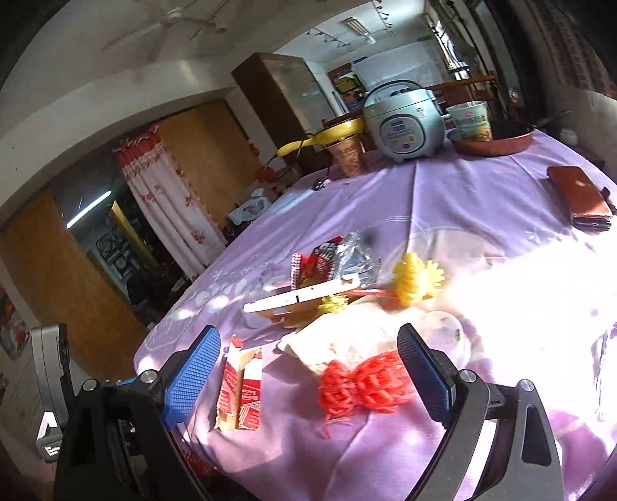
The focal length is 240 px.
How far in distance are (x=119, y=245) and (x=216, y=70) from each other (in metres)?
3.92

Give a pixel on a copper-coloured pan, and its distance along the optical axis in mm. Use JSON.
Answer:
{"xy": [498, 143], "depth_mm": 325}

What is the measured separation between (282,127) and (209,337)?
265.6 cm

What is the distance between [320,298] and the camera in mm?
217

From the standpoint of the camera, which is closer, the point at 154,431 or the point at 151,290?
the point at 154,431

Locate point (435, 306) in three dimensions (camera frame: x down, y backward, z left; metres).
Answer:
(0.041, -0.194, -0.115)

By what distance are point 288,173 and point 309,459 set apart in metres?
2.49

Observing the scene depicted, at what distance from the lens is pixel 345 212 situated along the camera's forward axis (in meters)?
0.46

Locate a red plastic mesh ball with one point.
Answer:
[366,382]

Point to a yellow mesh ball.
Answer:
[417,278]

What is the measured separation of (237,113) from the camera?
2304mm

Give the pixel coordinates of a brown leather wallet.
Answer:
(579, 197)

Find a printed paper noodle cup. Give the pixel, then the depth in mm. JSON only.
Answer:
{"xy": [471, 120], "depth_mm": 361}

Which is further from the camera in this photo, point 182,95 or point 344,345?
point 182,95

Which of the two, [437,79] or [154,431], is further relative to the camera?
[437,79]

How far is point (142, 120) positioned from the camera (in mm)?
1315

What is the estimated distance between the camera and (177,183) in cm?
172.8

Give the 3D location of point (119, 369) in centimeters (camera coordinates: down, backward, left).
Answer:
(77.3, -115.4, 136.7)

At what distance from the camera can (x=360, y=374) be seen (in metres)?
0.14

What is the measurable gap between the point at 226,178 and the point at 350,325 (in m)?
2.38

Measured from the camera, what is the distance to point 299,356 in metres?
0.19

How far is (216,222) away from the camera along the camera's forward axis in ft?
6.81
